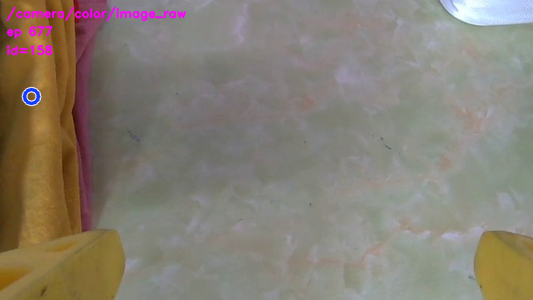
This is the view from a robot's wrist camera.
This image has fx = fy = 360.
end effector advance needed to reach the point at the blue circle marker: 10.7 cm
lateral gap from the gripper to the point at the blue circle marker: left 14.9 cm
